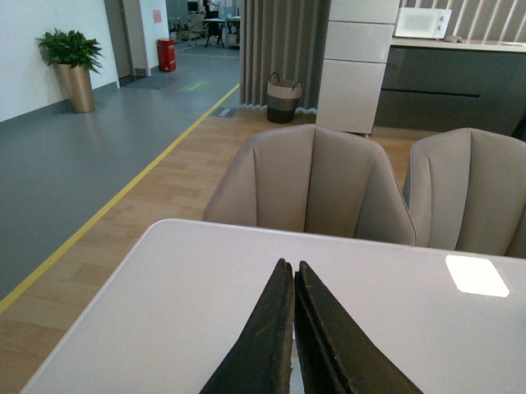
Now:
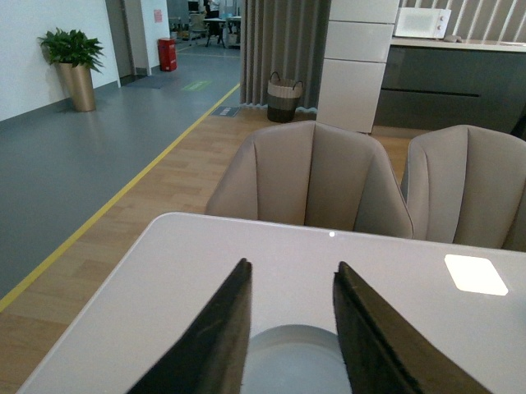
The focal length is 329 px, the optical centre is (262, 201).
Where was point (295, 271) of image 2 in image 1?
hidden
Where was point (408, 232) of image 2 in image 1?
[411, 239]
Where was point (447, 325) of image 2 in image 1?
[452, 337]
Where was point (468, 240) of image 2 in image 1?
[471, 247]
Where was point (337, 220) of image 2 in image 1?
[338, 226]
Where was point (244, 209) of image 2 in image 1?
[243, 215]
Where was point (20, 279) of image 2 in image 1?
[18, 283]
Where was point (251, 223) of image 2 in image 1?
[250, 230]
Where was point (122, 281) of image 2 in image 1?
[118, 292]
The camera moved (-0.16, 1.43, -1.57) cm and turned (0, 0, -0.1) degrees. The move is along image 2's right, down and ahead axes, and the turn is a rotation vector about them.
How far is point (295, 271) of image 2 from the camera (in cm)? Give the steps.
In image 1: hidden, so can't triangulate
Depth ≈ 62.2 cm
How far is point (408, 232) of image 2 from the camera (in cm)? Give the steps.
In image 1: (411, 239)
Lens distortion: small
Without the rotation = (411, 239) rotated by (0, 0, 0.1) degrees = (411, 239)
Shift in y = 239 - 232 = 7 px, too small to triangulate
Depth ≈ 71.8 cm
